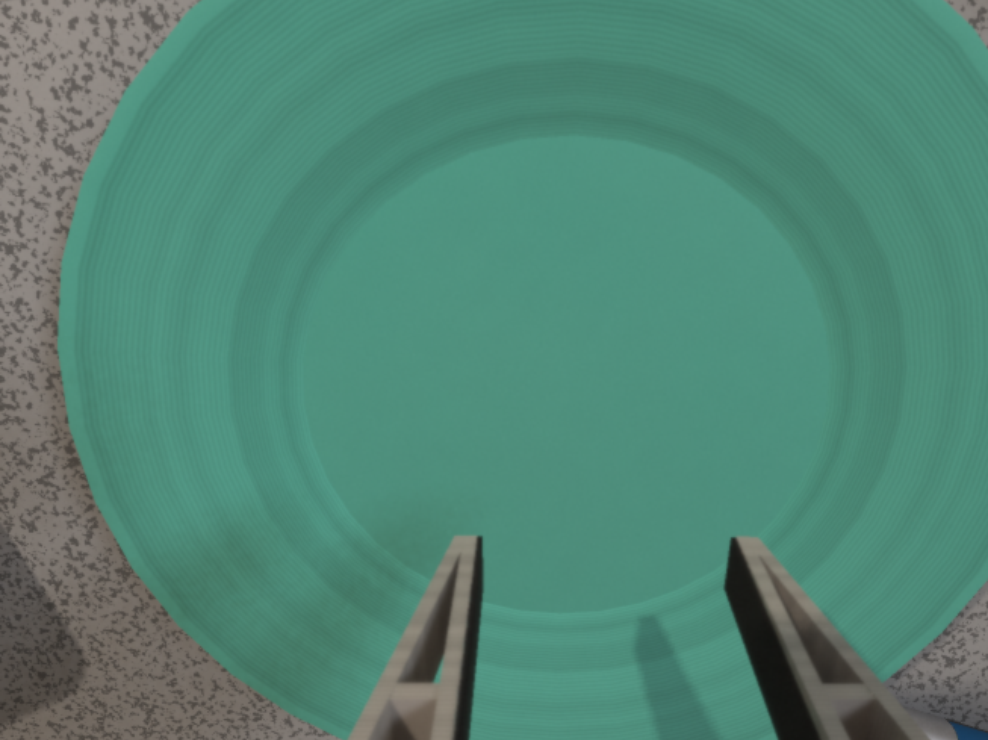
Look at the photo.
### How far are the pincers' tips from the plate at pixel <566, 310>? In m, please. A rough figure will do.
0.07 m.

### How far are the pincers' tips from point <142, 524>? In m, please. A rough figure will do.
0.12 m.

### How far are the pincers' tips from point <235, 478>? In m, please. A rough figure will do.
0.10 m.

